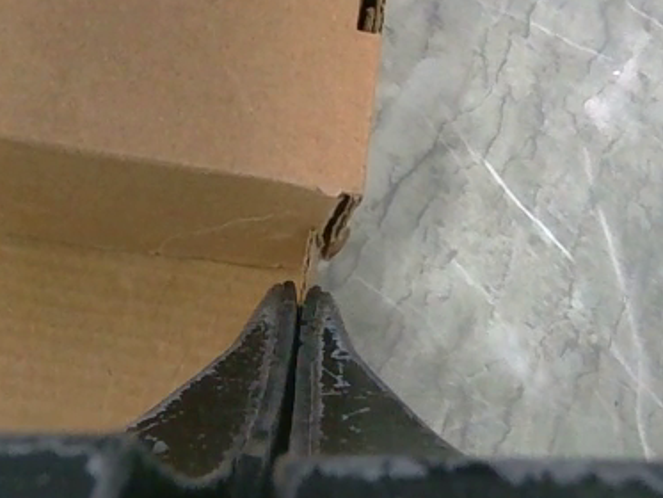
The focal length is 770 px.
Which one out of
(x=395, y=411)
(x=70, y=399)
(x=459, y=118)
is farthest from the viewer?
(x=459, y=118)

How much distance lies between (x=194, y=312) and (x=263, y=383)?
7.6 cm

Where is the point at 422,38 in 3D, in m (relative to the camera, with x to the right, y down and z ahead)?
(0.023, -0.054, 0.193)

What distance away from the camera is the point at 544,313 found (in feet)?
0.591

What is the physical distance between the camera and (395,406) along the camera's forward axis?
90 mm

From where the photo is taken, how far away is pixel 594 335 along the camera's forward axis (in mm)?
181

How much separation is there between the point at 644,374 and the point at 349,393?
11.3 cm

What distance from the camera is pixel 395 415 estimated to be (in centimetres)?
8.6

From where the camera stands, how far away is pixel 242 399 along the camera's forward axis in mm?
91

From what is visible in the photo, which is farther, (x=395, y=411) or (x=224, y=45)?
(x=224, y=45)

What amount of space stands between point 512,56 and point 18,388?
0.141 m

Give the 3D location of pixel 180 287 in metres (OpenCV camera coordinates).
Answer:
(-0.033, 0.008, 0.169)

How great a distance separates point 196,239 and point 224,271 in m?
0.015

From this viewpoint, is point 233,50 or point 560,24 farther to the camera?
point 560,24

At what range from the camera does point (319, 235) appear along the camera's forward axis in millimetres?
148

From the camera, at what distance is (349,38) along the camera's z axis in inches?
5.22

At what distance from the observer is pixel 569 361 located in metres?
0.178

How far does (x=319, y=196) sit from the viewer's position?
5.03 inches

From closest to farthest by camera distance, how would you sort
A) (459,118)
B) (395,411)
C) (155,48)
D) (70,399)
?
(395,411) → (155,48) → (70,399) → (459,118)

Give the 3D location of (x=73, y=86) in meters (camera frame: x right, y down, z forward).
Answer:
(-0.042, -0.027, 0.126)

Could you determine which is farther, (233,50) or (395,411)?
(233,50)

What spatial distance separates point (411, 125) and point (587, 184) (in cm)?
4.6
